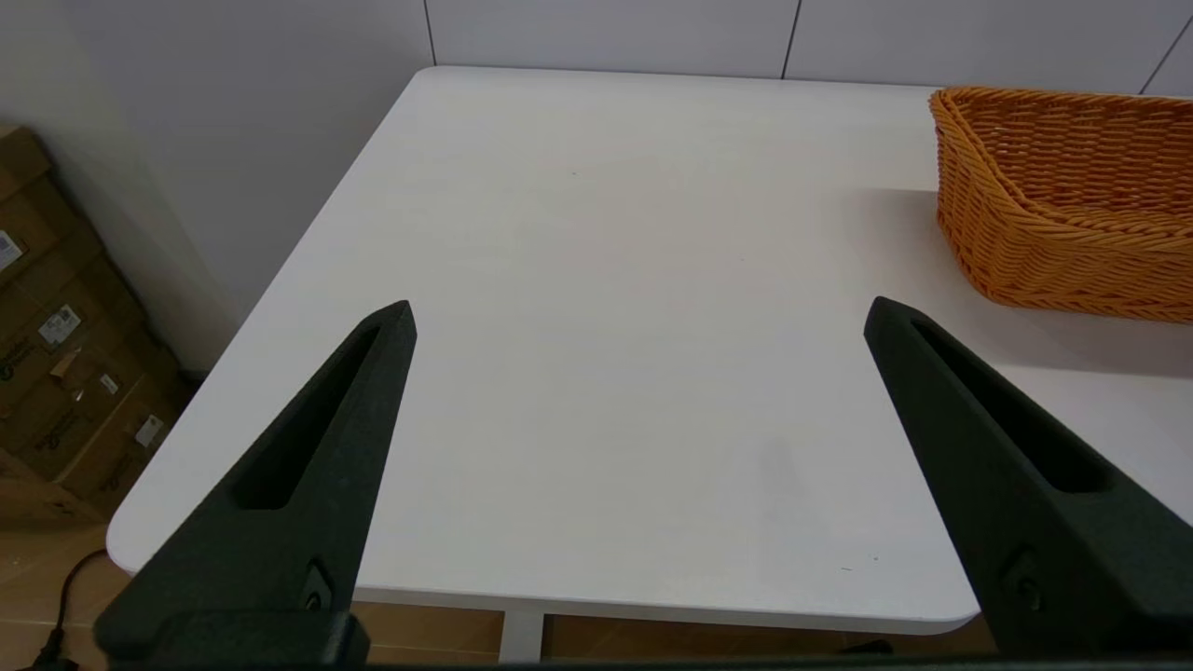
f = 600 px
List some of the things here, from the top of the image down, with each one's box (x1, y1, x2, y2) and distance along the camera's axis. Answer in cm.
1. brown wicker basket: [930, 88, 1193, 322], 48.8 cm
2. brown cardboard box: [0, 176, 81, 287], 87.2 cm
3. brown cardboard box: [0, 226, 103, 343], 88.7 cm
4. brown cardboard box: [0, 258, 142, 408], 98.3 cm
5. brown cardboard box: [0, 330, 159, 479], 94.8 cm
6. brown cardboard box: [56, 376, 178, 517], 104.5 cm

